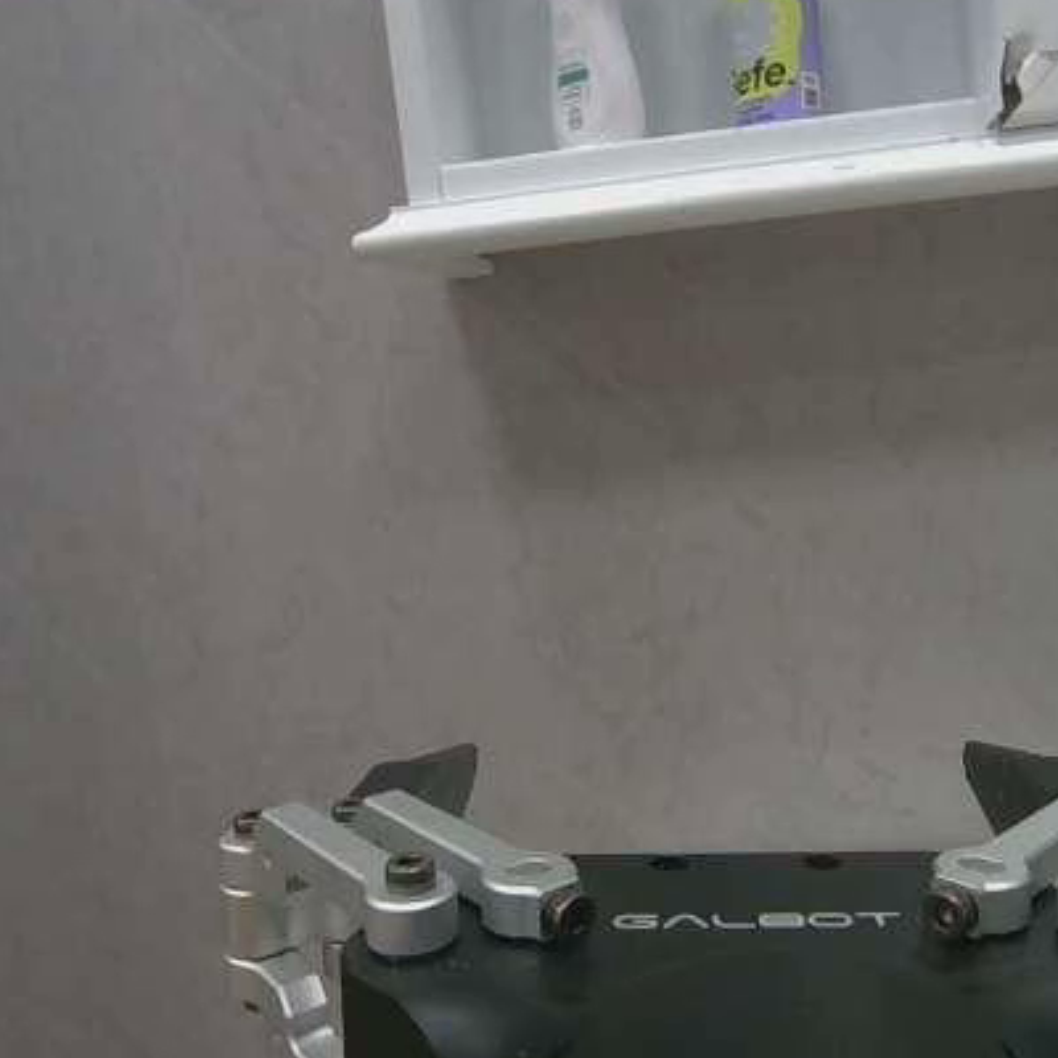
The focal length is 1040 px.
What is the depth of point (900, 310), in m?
0.573
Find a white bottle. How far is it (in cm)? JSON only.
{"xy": [577, 17], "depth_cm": 49.9}
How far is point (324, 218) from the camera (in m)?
0.605
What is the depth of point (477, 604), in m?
0.629
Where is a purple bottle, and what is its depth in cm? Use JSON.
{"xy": [765, 1], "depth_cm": 48.9}
